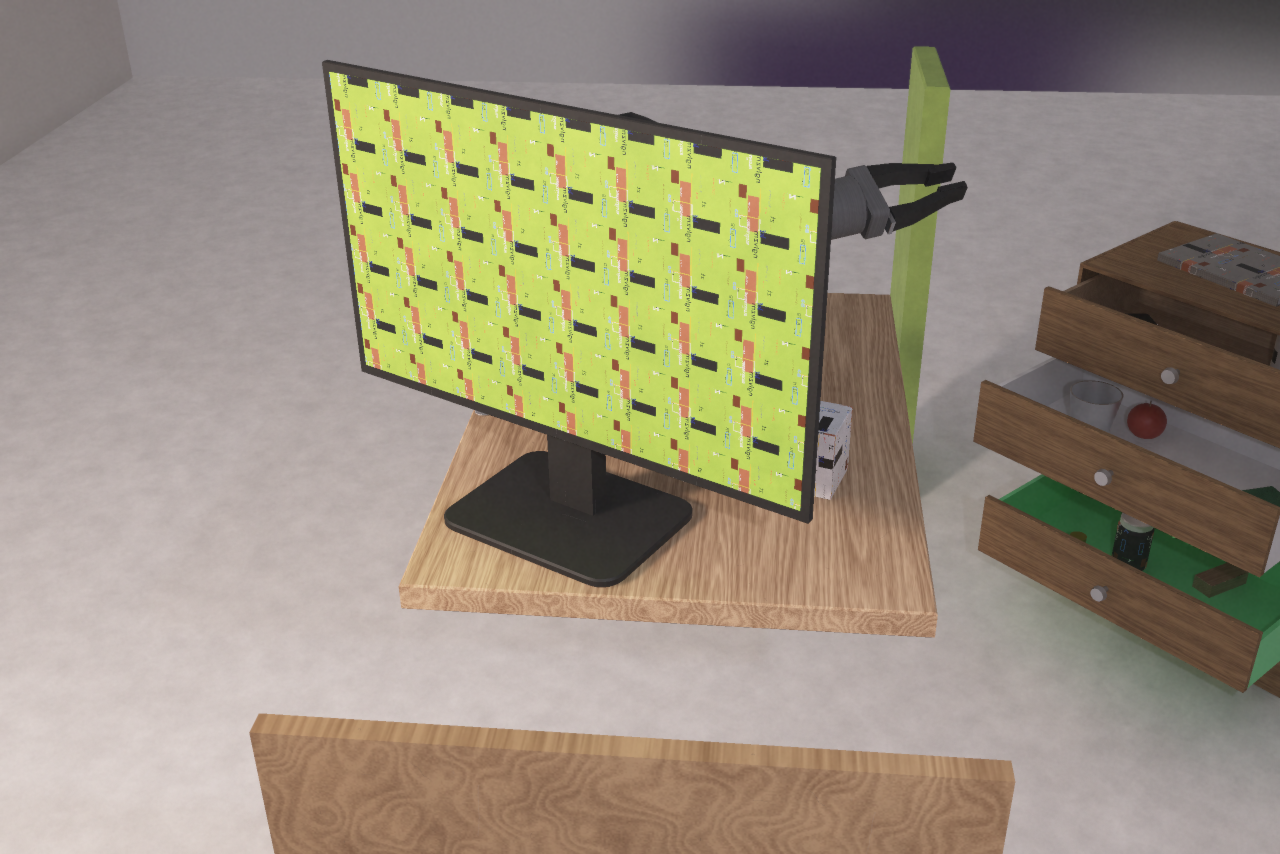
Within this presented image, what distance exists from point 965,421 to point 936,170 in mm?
1649

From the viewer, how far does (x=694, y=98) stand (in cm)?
558.3

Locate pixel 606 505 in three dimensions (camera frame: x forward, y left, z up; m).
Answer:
(1.391, 0.035, -0.082)

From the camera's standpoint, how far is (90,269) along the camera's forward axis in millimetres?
4079

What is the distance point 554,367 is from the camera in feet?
4.267

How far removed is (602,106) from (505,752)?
4.817 metres

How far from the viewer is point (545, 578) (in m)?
1.299

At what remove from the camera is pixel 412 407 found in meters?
3.308

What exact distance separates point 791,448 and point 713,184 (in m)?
0.242

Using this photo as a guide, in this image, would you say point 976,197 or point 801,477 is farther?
point 976,197

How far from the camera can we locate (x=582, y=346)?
1268mm

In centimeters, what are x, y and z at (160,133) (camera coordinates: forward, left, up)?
(524.4, 188.0, 115.1)

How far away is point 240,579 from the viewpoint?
8.848 feet

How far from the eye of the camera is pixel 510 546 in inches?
52.35

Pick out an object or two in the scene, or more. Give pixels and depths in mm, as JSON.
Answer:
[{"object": "monitor", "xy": [589, 303], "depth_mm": 1239}]

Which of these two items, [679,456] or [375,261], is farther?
[375,261]
